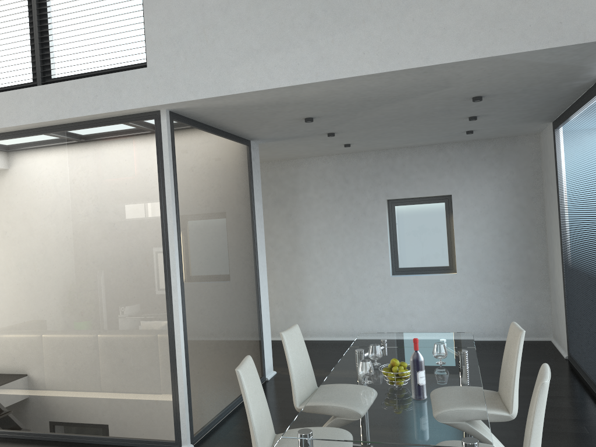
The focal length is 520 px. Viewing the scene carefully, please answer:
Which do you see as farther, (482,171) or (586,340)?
(482,171)

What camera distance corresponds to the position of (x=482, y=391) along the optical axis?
2.84 meters

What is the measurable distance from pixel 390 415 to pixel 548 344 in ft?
15.8

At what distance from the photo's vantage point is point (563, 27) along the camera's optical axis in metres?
3.13

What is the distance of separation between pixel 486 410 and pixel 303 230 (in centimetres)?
523

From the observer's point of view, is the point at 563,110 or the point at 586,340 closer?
the point at 586,340

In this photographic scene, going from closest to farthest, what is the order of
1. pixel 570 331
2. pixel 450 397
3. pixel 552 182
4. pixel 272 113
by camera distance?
1. pixel 450 397
2. pixel 272 113
3. pixel 570 331
4. pixel 552 182

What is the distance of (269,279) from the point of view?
7.84 metres

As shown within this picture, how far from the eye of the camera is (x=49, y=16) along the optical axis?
4.40 metres

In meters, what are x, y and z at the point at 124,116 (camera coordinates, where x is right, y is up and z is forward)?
(-1.41, 0.87, 4.19)

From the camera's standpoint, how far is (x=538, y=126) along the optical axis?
6089 millimetres

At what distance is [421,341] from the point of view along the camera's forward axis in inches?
161

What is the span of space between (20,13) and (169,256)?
2527 mm

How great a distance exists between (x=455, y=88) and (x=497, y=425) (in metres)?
2.71

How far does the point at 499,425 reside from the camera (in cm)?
417

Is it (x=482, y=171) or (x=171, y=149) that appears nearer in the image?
(x=171, y=149)

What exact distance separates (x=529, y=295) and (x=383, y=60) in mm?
4654

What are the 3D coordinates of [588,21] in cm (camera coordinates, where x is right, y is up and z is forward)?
(174, 121, 309)

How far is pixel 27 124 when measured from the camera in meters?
4.30

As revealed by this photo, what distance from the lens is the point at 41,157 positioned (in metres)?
4.43

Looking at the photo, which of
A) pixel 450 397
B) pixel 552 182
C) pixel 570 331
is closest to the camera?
pixel 450 397

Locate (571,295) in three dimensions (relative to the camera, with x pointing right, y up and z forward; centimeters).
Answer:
(292, -77, 551)

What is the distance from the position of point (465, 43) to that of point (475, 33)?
0.08 m
